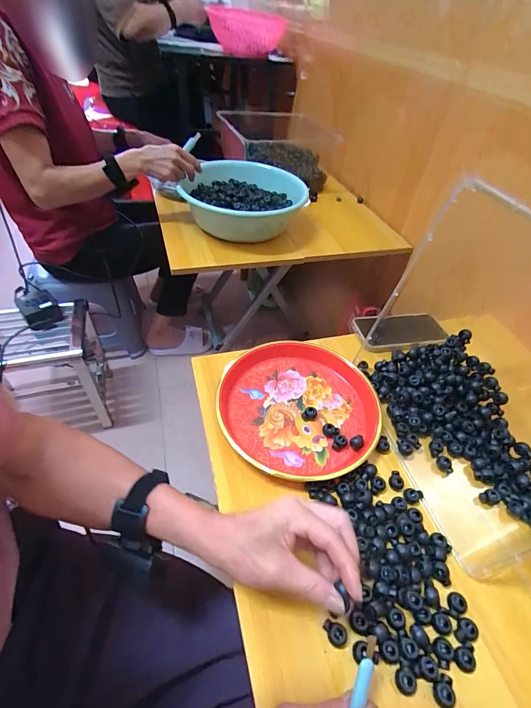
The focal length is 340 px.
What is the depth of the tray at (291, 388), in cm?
48.4
